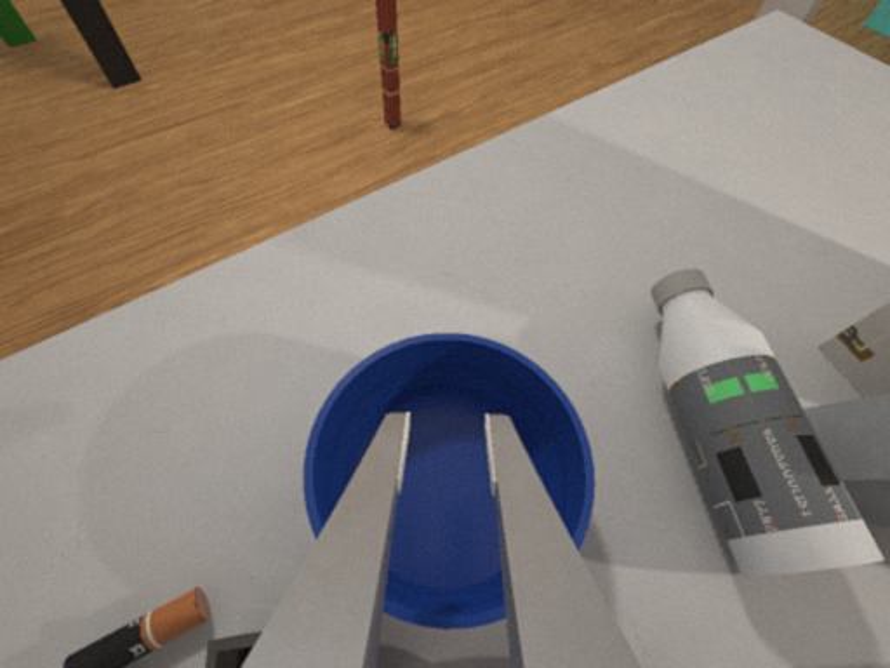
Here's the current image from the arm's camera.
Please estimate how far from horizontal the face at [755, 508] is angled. Around 58°
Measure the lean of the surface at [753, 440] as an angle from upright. Around 55°
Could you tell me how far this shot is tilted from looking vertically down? Around 30°
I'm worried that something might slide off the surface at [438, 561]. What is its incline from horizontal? Around 0°
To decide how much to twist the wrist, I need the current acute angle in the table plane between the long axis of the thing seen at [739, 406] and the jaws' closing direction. Around 82°
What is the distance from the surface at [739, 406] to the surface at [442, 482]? Around 6 in
